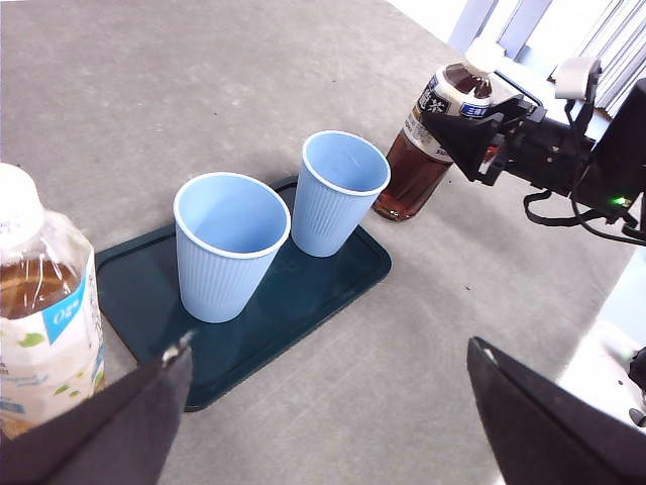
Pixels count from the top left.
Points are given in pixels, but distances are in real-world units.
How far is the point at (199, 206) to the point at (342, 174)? 160 mm.
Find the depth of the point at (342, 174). 459 mm.
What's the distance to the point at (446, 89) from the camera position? 416 mm.
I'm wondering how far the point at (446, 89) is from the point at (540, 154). 101 mm.
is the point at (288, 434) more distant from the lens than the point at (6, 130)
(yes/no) No.
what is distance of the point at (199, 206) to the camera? 353 mm.
